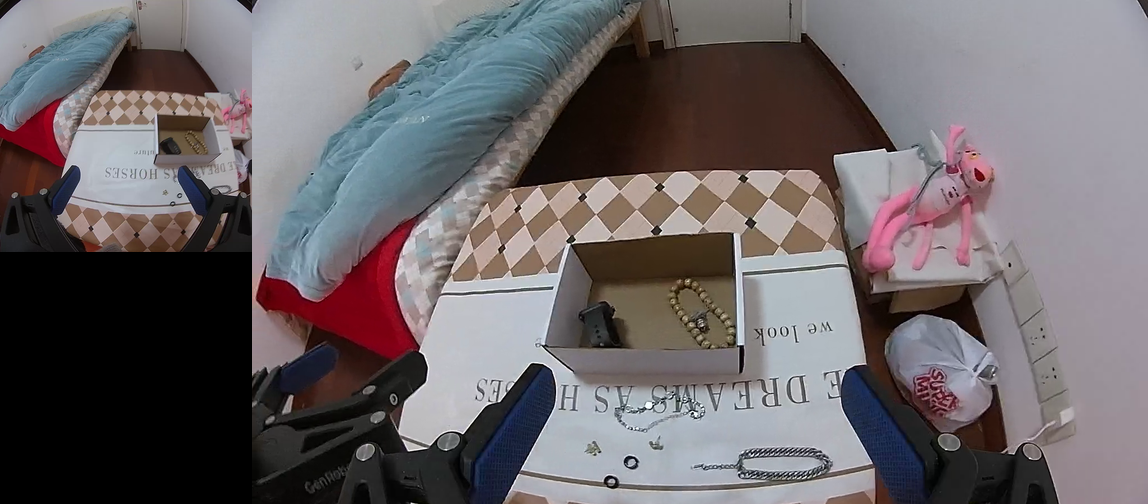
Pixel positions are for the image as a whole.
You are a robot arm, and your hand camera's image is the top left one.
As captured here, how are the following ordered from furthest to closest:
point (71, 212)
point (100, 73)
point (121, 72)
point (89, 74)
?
point (121, 72) > point (100, 73) > point (89, 74) > point (71, 212)

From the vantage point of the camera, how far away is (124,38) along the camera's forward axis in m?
1.16

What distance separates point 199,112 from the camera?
39.6cm

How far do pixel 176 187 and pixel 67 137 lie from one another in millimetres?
410

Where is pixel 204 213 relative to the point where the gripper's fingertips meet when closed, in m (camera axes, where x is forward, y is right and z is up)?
(-0.079, 0.050, -0.016)

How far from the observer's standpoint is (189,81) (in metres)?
1.24

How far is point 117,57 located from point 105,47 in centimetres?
130.7

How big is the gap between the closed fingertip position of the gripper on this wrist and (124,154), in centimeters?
21.3

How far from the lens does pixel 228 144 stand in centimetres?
30.2

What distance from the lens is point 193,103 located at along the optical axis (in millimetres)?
425

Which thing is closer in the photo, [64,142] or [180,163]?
[180,163]

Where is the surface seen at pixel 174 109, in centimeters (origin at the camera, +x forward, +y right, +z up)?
(41.5, 18.2, 6.2)

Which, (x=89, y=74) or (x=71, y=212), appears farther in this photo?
(x=89, y=74)

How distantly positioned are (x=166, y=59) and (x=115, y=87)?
1084mm

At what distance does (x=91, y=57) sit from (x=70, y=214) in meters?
0.68

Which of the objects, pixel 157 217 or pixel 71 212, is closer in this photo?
pixel 157 217

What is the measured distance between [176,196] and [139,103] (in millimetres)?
345

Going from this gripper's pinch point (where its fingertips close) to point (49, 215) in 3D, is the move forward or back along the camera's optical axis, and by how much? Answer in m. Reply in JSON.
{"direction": "back", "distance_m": 0.088}

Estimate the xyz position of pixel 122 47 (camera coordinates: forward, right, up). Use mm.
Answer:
(1095, -36, 862)

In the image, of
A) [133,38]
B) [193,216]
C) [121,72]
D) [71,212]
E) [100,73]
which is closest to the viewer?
[193,216]

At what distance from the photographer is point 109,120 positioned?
0.42 meters

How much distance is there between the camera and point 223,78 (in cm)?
83.4

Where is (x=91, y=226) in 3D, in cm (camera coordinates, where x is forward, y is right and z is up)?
(22.0, -9.2, -26.3)

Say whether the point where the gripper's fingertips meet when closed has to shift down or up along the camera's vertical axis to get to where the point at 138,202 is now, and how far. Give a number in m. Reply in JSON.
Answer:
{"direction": "down", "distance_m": 0.150}

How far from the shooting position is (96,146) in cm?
36.5

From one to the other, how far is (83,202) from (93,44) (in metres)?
0.80

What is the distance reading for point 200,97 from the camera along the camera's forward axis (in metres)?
0.44
